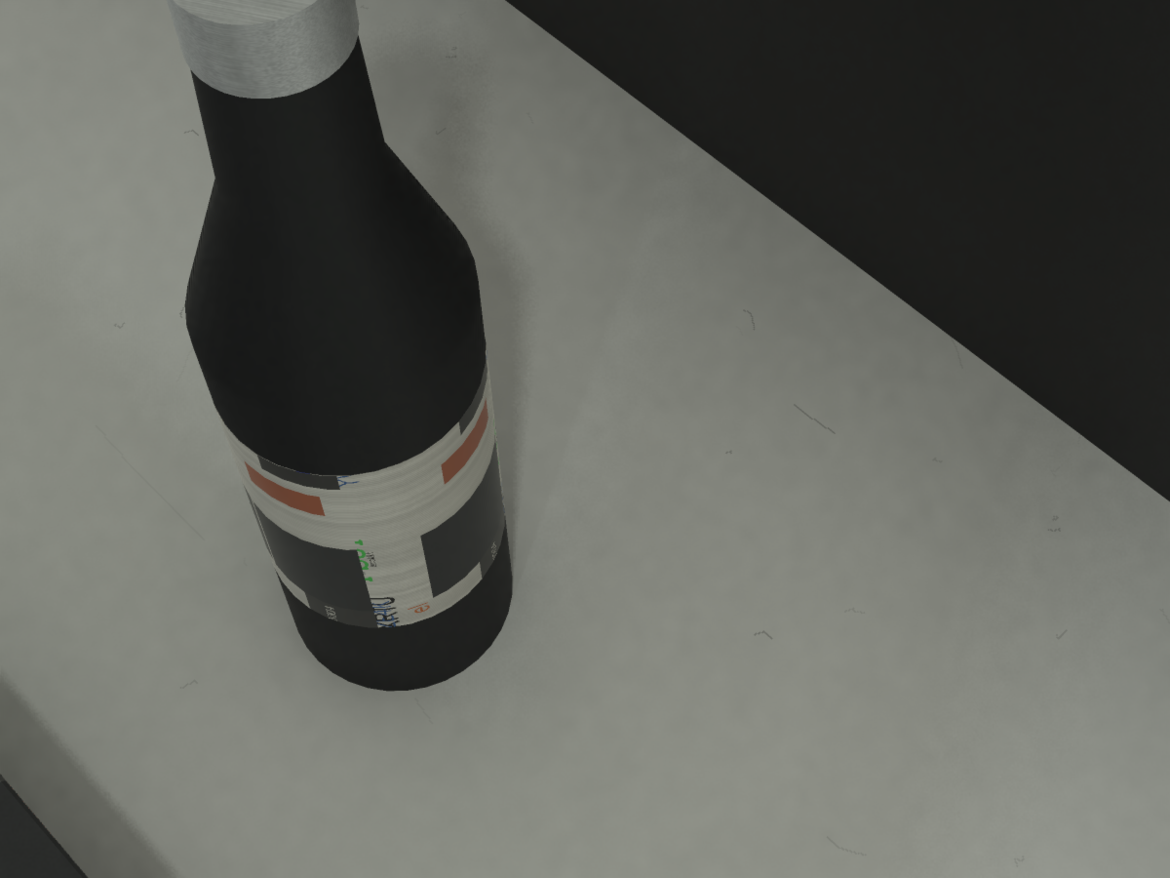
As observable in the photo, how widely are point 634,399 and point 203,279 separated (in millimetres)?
190

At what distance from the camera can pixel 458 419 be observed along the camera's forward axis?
37.5cm

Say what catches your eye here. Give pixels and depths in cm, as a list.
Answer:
- bottle (343, 350): 34.0 cm

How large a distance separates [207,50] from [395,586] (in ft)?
0.537

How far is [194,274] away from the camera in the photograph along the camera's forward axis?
1.158ft

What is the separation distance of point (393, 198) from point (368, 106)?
0.079ft

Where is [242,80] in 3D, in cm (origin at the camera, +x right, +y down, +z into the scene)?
(-5.5, -5.8, 28.9)

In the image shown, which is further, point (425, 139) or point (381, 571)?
point (425, 139)

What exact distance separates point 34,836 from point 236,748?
76 millimetres

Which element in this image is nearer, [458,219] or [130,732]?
[130,732]

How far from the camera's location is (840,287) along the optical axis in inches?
20.95

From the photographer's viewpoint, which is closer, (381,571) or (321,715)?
(381,571)

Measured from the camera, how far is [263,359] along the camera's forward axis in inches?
13.50

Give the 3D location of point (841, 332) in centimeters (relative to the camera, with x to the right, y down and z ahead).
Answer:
(7.5, -3.1, 52.4)

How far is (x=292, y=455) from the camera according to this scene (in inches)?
14.35

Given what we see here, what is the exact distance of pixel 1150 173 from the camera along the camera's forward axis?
0.416 metres

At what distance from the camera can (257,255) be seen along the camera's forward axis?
0.327 m

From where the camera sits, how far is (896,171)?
1.609ft
